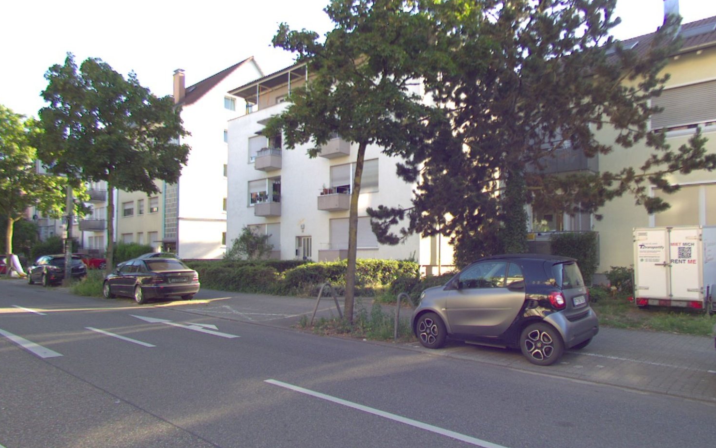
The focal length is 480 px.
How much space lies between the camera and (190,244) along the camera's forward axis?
37.7 m

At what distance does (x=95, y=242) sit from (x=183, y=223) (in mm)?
17989

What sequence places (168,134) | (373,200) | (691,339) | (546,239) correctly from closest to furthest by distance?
(691,339)
(546,239)
(168,134)
(373,200)

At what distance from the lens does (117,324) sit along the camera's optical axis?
10.7 metres

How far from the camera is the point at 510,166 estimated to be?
44.8 ft

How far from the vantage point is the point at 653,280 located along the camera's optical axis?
1045 cm

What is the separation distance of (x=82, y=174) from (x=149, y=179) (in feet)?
8.19

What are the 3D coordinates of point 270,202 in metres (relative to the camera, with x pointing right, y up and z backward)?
(-5.53, 1.28, -30.83)

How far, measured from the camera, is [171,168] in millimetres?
18428

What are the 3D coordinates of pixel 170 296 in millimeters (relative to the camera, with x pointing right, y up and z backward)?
(-5701, -2150, -14893)

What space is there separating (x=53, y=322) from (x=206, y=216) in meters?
28.6

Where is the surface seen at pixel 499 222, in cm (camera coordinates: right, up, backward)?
(378, 5, -1276)

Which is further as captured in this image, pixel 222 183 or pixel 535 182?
pixel 222 183

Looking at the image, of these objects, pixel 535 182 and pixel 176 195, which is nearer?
pixel 535 182

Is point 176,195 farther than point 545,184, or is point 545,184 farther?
point 176,195

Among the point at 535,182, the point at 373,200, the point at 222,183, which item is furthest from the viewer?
the point at 222,183

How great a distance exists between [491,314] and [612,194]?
5.81m

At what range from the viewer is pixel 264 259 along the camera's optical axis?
2917cm

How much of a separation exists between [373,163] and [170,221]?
20.8 meters

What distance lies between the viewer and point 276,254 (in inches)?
1143

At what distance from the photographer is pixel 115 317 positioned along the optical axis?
474 inches

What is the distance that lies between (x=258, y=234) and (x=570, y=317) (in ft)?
85.6

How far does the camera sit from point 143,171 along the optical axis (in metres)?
17.4
